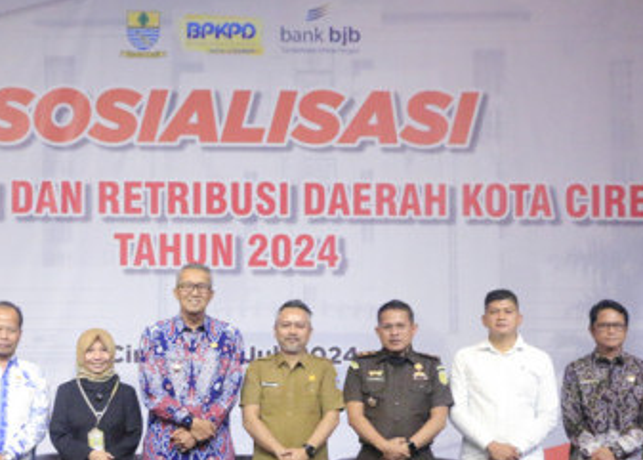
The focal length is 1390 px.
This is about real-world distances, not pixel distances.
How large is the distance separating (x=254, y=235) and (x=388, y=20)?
1280 millimetres

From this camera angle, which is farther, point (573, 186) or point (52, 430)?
point (573, 186)

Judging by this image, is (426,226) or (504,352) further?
(426,226)

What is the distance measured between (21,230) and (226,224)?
103 centimetres

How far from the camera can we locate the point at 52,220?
6909 mm

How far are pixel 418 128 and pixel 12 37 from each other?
6.89 ft

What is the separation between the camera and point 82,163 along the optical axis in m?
6.94

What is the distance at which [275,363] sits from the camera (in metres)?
5.04

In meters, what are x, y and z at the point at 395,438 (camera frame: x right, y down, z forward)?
(0.26, 0.73, 4.91)

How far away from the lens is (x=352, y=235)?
7.01 m

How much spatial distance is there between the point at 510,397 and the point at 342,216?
2.24 meters

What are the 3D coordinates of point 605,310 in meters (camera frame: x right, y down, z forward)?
(1.01, 0.29, 5.07)

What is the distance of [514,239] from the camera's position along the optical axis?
278 inches

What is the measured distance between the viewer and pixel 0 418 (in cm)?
478

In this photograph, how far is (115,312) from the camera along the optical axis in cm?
690

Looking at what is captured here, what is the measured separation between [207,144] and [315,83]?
63 cm

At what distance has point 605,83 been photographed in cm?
718

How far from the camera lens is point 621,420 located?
195 inches

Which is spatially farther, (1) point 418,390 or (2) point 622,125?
(2) point 622,125

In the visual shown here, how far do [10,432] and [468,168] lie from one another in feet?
10.2

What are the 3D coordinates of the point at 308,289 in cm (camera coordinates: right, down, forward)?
(-7, 30, 695)
